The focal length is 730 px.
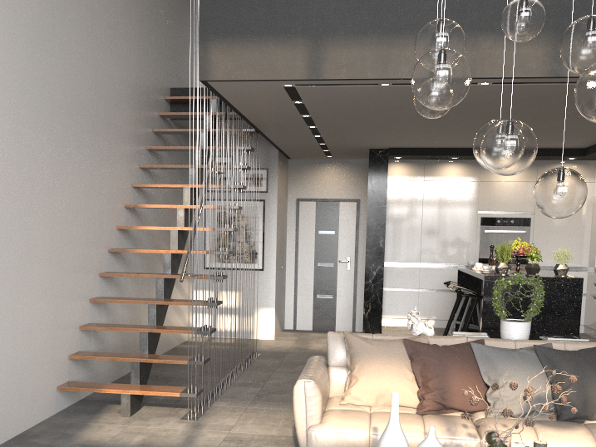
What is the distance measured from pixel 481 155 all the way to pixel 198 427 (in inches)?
128

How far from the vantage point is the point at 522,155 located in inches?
125

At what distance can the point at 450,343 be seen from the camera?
16.5 feet

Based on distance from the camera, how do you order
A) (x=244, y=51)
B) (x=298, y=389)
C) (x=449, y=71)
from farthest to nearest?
(x=244, y=51)
(x=298, y=389)
(x=449, y=71)

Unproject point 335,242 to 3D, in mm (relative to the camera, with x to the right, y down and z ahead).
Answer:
(575, 298, 11357)

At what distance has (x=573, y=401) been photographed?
4508 mm

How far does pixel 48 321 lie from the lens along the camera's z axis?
18.6 feet

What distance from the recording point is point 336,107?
6812mm

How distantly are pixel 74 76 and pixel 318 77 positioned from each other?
2139 mm

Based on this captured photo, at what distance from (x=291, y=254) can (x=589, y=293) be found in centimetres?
433

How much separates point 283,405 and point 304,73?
2773 millimetres

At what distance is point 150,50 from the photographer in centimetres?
839

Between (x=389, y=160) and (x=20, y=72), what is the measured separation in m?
5.90

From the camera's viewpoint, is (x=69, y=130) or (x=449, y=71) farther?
(x=69, y=130)

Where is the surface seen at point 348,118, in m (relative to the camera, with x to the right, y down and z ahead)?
(0.49, -1.02, 7.42)

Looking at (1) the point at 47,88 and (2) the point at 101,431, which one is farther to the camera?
(1) the point at 47,88

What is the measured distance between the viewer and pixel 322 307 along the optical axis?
11.4 metres

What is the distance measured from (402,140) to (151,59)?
3090 millimetres

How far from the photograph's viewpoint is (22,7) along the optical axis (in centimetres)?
537

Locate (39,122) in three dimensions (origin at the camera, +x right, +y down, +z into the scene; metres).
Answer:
(-1.96, -0.76, 5.60)

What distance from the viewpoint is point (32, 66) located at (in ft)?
18.0

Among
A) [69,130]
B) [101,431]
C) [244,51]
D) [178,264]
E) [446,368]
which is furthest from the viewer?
[178,264]

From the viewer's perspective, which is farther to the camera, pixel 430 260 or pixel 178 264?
pixel 430 260
